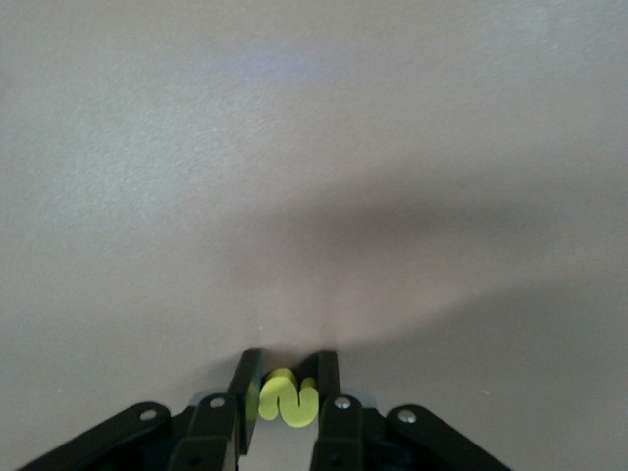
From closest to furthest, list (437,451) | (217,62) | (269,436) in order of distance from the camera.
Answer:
1. (437,451)
2. (217,62)
3. (269,436)

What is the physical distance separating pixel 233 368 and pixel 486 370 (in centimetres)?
10.8

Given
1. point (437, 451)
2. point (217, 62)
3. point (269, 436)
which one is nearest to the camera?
point (437, 451)

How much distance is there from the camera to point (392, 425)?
10.6cm

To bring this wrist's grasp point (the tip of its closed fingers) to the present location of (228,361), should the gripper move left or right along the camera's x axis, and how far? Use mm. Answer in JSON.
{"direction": "left", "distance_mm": 27}

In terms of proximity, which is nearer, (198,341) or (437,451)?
(437,451)

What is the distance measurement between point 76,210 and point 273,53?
0.100m

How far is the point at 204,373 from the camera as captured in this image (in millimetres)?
162

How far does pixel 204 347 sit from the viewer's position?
0.161 metres

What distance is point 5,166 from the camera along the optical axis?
5.90 inches

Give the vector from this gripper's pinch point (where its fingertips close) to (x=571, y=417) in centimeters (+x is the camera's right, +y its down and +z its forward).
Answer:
(12.2, 1.9, 0.0)

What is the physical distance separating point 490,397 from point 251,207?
130 millimetres

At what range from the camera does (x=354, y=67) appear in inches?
5.64

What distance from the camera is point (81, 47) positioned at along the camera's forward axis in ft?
0.469

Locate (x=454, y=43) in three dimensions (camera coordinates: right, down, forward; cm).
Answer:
(5.2, -7.3, 14.2)

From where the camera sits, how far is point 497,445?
166mm

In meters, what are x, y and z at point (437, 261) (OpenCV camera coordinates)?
(0.049, 0.010, 0.154)

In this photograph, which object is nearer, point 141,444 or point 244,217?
point 141,444

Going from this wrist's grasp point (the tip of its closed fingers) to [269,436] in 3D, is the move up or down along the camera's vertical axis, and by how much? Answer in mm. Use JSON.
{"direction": "down", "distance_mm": 28}

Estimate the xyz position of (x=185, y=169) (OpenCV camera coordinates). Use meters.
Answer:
(-0.051, -0.027, 0.150)

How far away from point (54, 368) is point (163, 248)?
0.073 metres

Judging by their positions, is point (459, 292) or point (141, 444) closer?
point (141, 444)

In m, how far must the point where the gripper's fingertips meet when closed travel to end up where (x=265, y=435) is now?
0.030

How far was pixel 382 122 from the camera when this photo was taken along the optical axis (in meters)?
0.146

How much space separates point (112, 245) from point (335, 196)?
93mm

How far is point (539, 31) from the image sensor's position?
0.141 meters

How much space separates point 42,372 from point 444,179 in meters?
0.188
